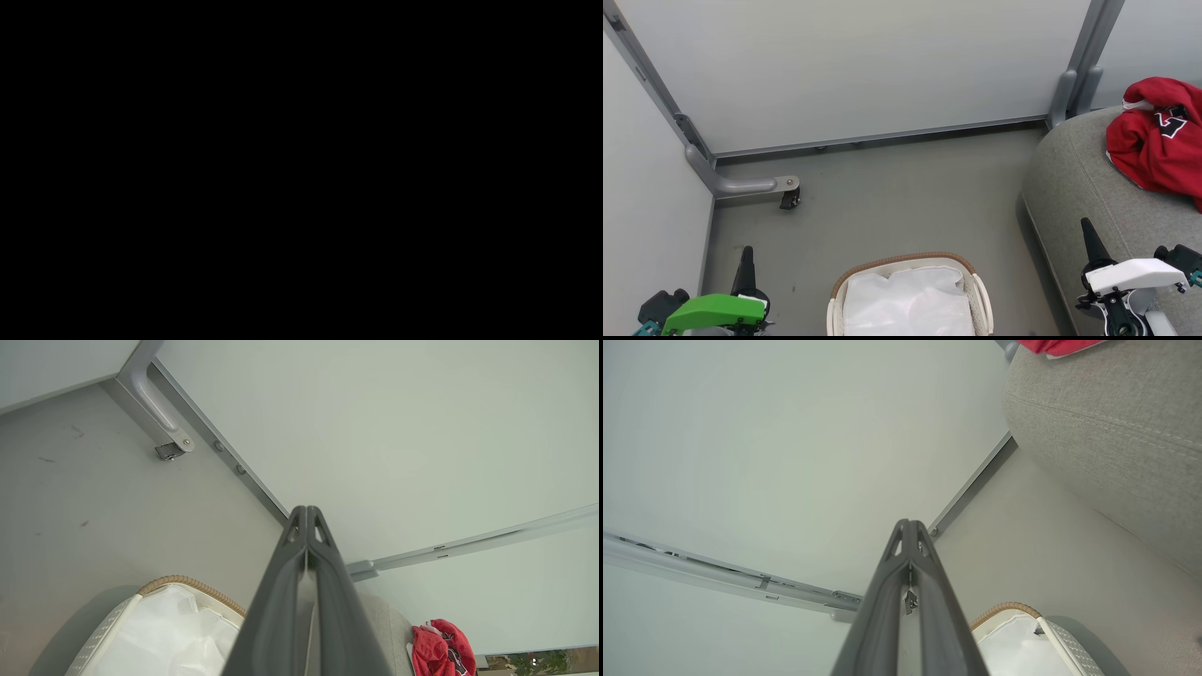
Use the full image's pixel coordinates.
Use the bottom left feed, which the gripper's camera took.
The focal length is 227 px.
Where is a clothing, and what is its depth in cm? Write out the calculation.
Pixel: (442, 648)
Edge pixels: (412, 647), (470, 647)
Span in pixels = 470 - 412 = 58 px
Physical span ~ 13.9 cm
Depth = focal length * physical span / span in pixels = 227 * 13.9 / 58 = 54.4 cm
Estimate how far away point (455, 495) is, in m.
0.651
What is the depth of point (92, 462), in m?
0.429
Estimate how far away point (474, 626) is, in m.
1.076
